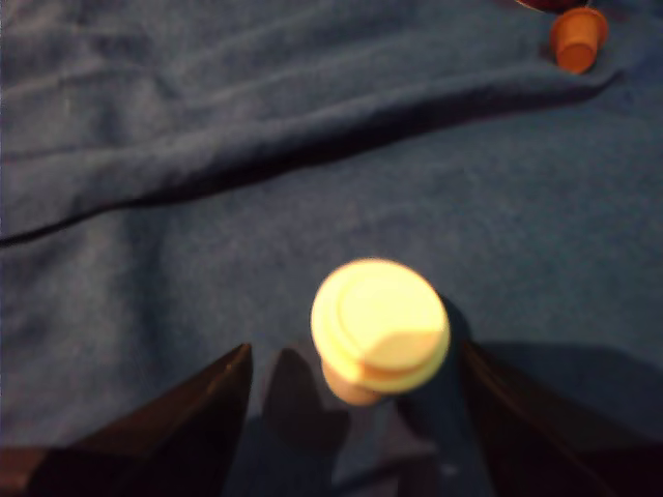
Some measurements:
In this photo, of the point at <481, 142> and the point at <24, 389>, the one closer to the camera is the point at <24, 389>.
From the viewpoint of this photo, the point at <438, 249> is 7 in away.
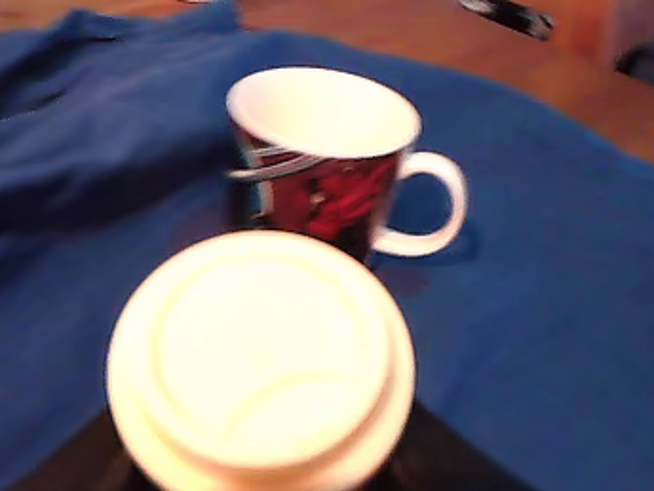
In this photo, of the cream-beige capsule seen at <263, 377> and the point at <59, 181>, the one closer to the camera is the cream-beige capsule seen at <263, 377>.
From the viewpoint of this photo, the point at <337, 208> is 14 in away.
